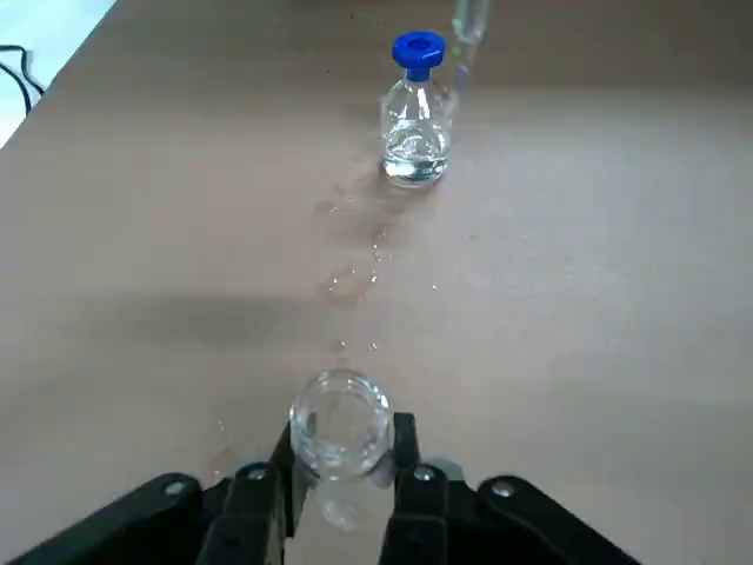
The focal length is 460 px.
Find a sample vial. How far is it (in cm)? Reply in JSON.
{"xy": [341, 414], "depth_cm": 14.6}
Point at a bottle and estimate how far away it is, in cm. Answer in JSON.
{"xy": [414, 118], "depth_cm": 34.4}
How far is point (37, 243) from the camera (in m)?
0.369
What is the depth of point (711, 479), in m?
0.250
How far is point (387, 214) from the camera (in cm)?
37.0
